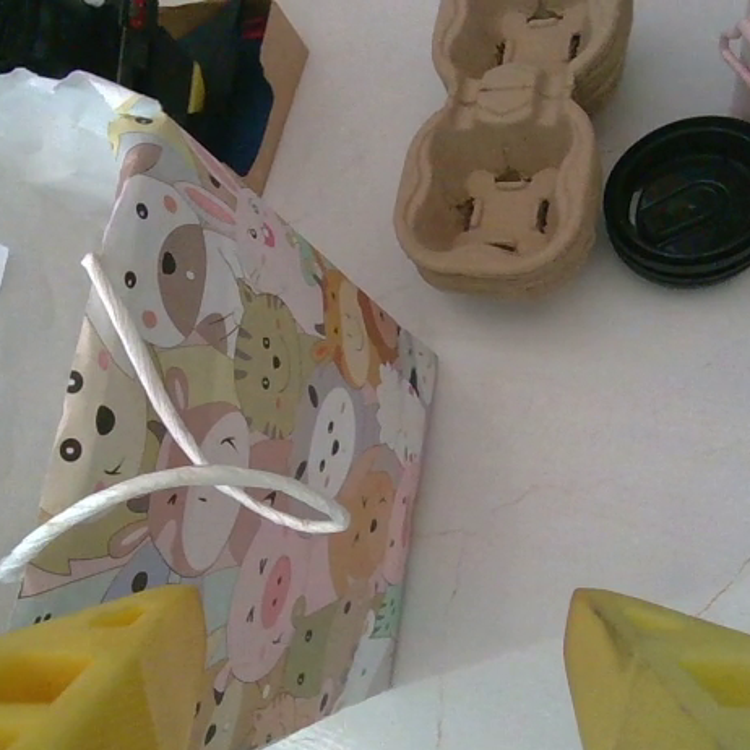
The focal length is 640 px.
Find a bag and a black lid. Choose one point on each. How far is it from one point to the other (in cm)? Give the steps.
Bag: pixel (288, 377), depth ≈ 23.9 cm
Black lid: pixel (698, 195), depth ≈ 34.9 cm
Difference across the image ≈ 23.4 cm
Depth difference = 34.9 − 23.9 = 11.0 cm
Distance = √(difference across the image² + depth difference²) = √(23.4² + 11.0²) = 25.9 cm
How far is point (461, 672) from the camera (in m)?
0.36
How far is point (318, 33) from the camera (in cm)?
53.9
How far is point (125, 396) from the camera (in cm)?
16.7
